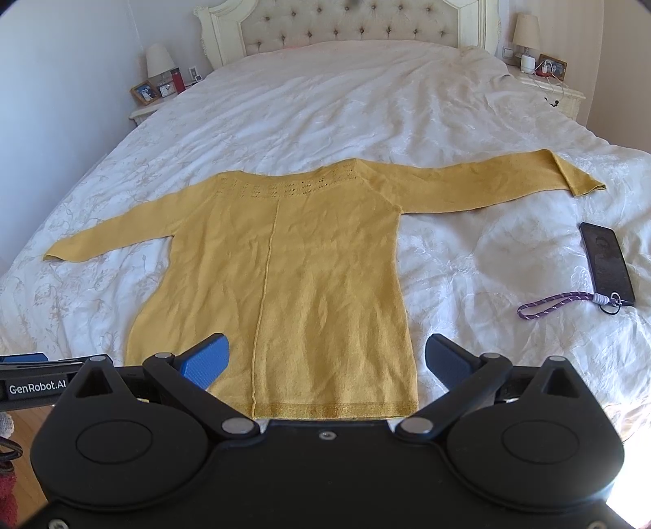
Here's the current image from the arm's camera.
**Which is nearer in depth, the spot at pixel [367, 240] or the spot at pixel [232, 361]?**
the spot at pixel [232, 361]

**I need to know which of the spot at pixel [128, 199] and the spot at pixel [143, 129] is farther from the camera.**
the spot at pixel [143, 129]

**I want the one farther from the camera, the spot at pixel [444, 120] or the spot at pixel [127, 47].**
the spot at pixel [127, 47]

